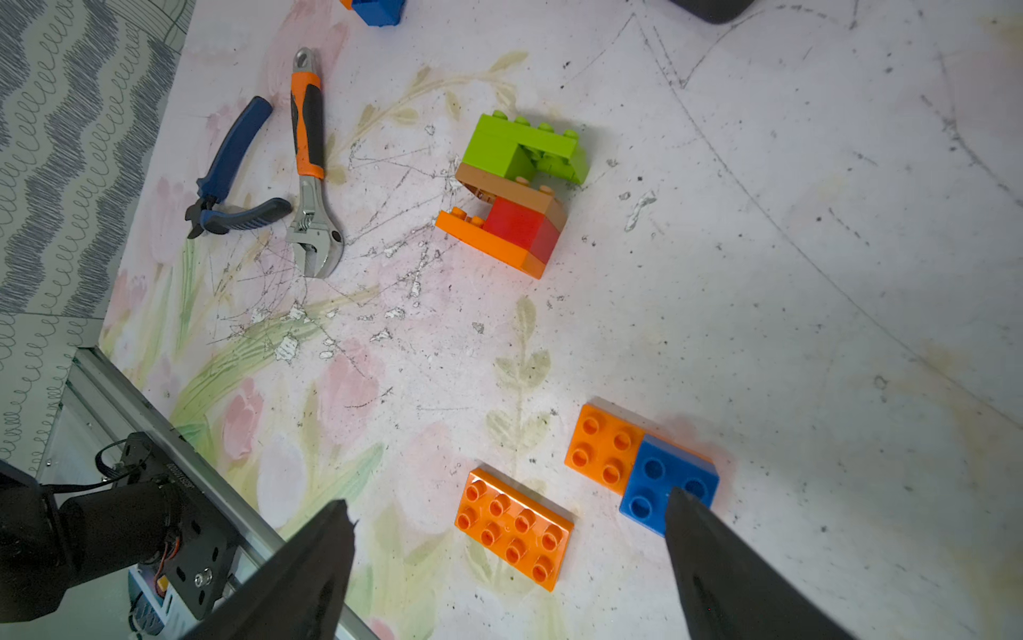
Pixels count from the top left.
To stop the orange brick located at (506, 521) from being pushed sideways into the small blue brick located at (669, 468), which side of the orange brick located at (506, 521) should a stopper go on, left or right, as the camera sees it?
1: left 2: right

2: right

A curtain drawn across the picture starting from the left side would cover which first, the small blue brick located at (669, 468) or the orange brick located at (506, 521)?
1: the orange brick 2: the small blue brick

1: the orange brick

